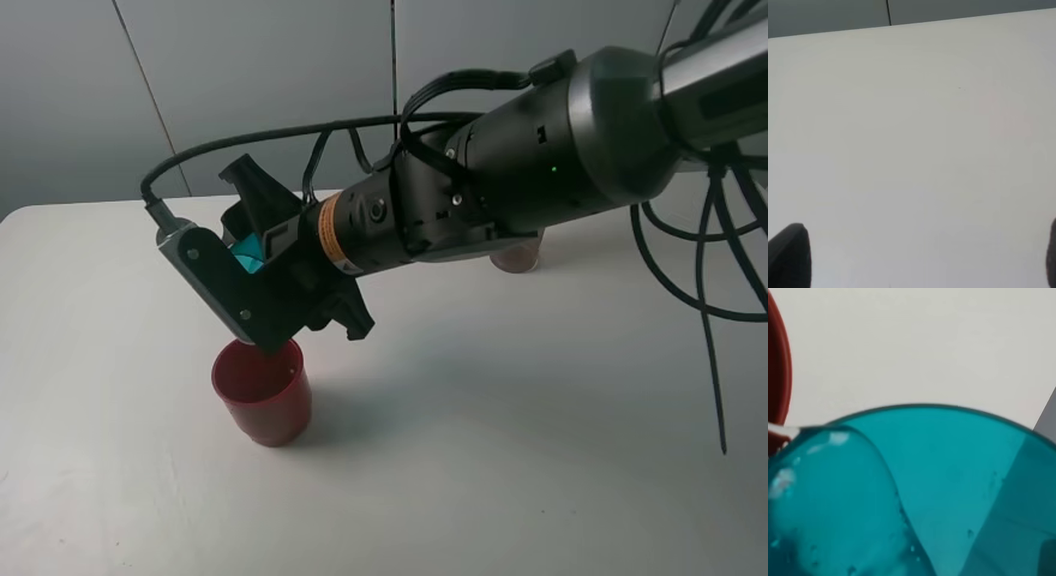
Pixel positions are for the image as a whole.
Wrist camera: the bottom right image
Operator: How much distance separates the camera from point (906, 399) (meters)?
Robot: 0.316 m.
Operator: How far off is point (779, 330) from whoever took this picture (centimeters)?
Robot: 14.1 cm.
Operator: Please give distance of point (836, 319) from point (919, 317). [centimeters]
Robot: 7.7 cm.
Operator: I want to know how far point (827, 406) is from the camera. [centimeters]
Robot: 26.0 cm.
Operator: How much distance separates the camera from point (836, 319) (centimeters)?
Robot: 25.2 cm.
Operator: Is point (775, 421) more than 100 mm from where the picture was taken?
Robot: Yes.
